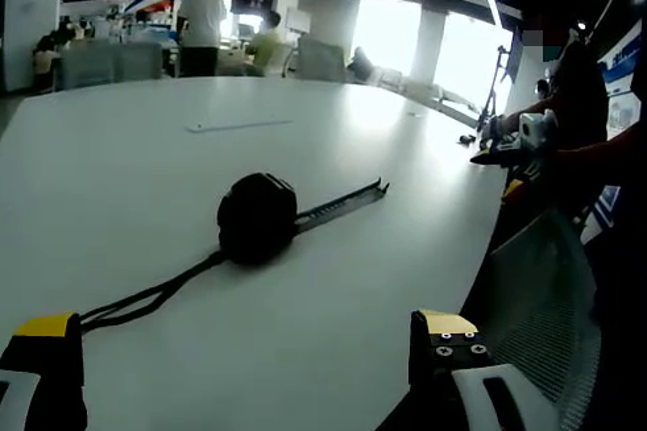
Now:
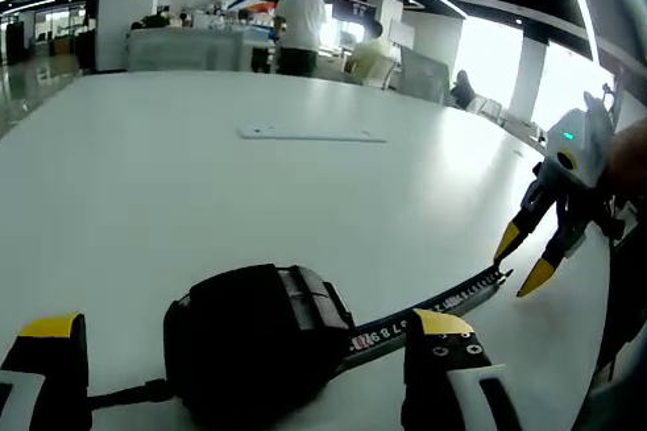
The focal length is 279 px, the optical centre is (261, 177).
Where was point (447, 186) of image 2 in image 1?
[341, 144]
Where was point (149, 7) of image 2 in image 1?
[53, 19]
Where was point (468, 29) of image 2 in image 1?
[365, 7]
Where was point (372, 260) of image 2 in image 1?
[299, 186]
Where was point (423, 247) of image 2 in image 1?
[329, 178]
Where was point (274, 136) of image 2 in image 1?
[216, 128]
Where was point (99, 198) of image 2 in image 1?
[122, 183]
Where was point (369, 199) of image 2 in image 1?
[290, 157]
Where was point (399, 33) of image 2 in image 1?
[296, 19]
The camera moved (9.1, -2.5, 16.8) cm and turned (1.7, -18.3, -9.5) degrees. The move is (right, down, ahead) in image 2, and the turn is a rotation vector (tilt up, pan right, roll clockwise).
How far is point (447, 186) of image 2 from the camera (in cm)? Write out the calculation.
Match in image 1: (341, 144)
Lens distortion: too large to triangulate
Depth ≈ 35.4 cm
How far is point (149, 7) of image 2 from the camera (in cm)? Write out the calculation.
Match in image 1: (53, 19)
Lens distortion: too large to triangulate
Depth ≈ 375.6 cm
